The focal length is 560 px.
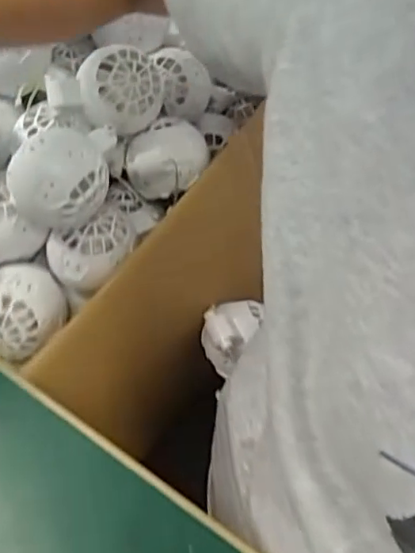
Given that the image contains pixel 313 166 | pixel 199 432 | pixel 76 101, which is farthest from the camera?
pixel 199 432

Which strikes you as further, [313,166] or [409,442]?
[313,166]

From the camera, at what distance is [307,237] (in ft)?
0.746

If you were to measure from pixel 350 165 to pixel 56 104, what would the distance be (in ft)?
0.782

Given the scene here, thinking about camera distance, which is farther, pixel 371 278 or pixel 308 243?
pixel 308 243

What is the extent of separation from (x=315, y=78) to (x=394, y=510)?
0.485 ft

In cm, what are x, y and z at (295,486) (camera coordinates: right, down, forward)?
(3.3, 7.9, 24.4)

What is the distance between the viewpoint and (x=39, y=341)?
0.377 metres

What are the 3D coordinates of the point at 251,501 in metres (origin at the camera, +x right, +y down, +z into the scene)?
(0.022, 0.115, 0.332)

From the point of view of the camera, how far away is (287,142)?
22.5 cm

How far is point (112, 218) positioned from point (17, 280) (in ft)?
0.247

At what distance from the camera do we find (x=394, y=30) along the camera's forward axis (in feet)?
0.594

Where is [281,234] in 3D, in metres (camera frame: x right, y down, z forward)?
(0.030, -0.018, 0.235)

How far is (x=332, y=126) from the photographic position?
0.657 feet

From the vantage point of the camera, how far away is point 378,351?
0.195 metres

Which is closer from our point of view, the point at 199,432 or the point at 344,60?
the point at 344,60

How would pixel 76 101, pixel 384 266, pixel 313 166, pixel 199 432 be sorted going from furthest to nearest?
1. pixel 199 432
2. pixel 76 101
3. pixel 313 166
4. pixel 384 266

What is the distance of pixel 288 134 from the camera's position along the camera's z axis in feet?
0.736

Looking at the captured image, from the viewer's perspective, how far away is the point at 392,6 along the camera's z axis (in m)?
0.179

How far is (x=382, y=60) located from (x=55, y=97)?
0.244 m

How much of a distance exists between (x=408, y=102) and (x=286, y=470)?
0.492 ft

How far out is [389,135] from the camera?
0.186 m
